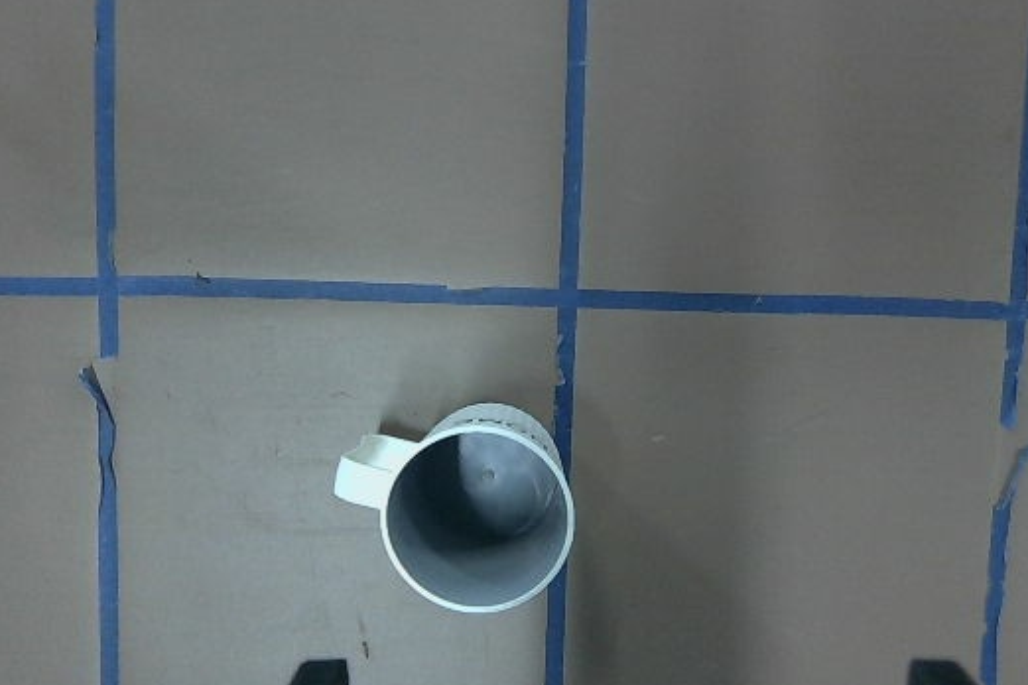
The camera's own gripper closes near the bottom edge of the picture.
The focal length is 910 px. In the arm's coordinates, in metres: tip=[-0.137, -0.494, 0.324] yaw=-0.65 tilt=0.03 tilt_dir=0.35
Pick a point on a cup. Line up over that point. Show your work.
Cup: at (473, 498)
Spot straight below the gripper: (564, 415)
Offset right in the picture: about -0.049 m
Offset up in the picture: about -0.045 m
Picture right, in the arm's axes = (cos(yaw), sin(yaw)) = (cos(-0.65), sin(-0.65)) = (0.796, -0.605)
Picture up, in the arm's axes = (-sin(yaw), cos(yaw)) = (0.605, 0.796)
Move = offset right * picture right + offset up * picture up = -0.049 * (0.796, -0.605) + (-0.045) * (0.605, 0.796) = (-0.066, -0.006) m
Goal = tip + move = (-0.137, -0.494) + (-0.066, -0.006) = (-0.203, -0.500) m
Length of the move = sqrt((-0.066)^2 + (-0.006)^2) = 0.066 m
Lined up already (within 0.02 m)? 0.066 >= 0.02, so no
